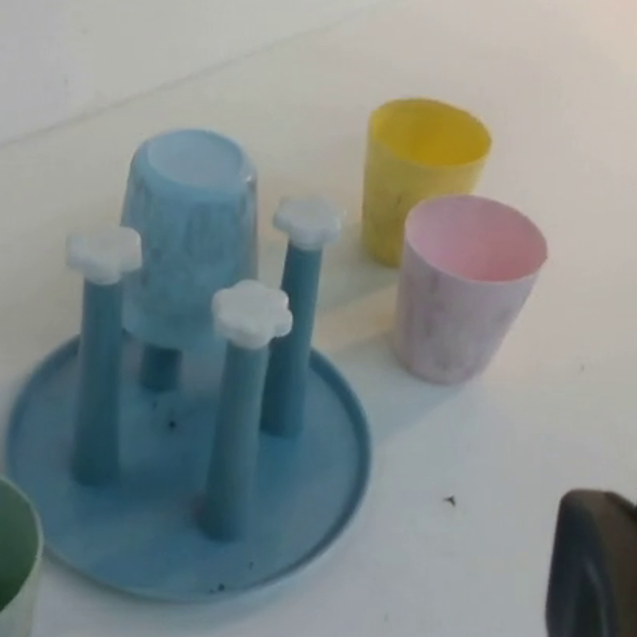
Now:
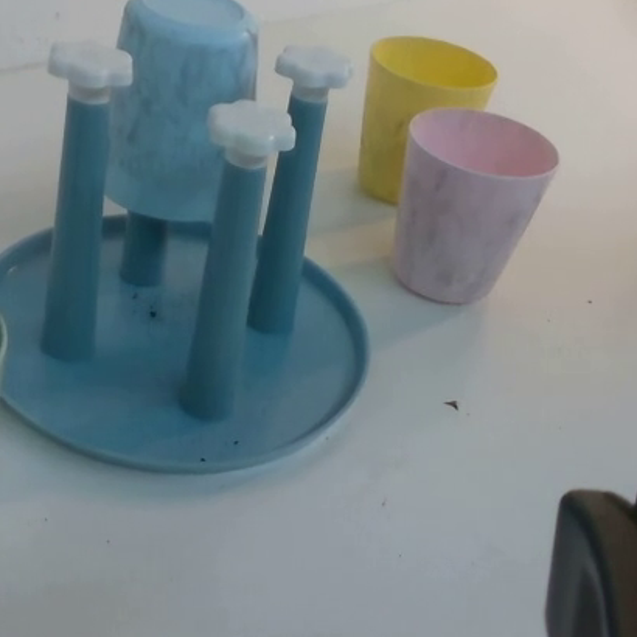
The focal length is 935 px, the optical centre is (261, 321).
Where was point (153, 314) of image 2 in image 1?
[172, 424]
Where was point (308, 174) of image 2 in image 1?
[307, 307]
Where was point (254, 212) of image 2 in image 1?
[256, 379]
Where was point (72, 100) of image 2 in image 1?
[87, 282]
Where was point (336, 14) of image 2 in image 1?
[338, 33]
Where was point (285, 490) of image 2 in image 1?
[298, 610]
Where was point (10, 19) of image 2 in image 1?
[20, 94]
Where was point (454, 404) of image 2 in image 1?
[451, 500]
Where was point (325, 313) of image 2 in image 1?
[332, 407]
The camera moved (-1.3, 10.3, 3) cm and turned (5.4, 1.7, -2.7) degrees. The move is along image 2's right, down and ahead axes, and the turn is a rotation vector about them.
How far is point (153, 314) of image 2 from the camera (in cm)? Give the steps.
Same point in image 1: (172, 424)
Lens distortion: small
Without the rotation = (172, 424) rotated by (-5.4, -1.7, 2.7) degrees = (135, 510)
Disparity in y = 510 − 314 = 196 px
Pixels from centre = 510 − 321 = 189 px
Depth = (focal length × move down − pixels from centre × move ahead) ÷ disparity = (935 × 10.3 − 189 × 3) ÷ 196 = (9630.5 − 567) ÷ 196 = 9063.5 ÷ 196 = 46.2 cm
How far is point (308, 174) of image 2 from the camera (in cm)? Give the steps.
Same point in image 1: (307, 307)
Lens distortion: small
Without the rotation = (307, 307) rotated by (-5.4, -1.7, 2.7) degrees = (278, 397)
Disparity in y = 397 − 174 = 223 px
Pixels from centre = 397 − 321 = 76 px
Depth = (focal length × move down − pixels from centre × move ahead) ÷ disparity = (935 × 10.3 − 76 × 3) ÷ 223 = (9630.5 − 228) ÷ 223 = 9402.5 ÷ 223 = 42.2 cm
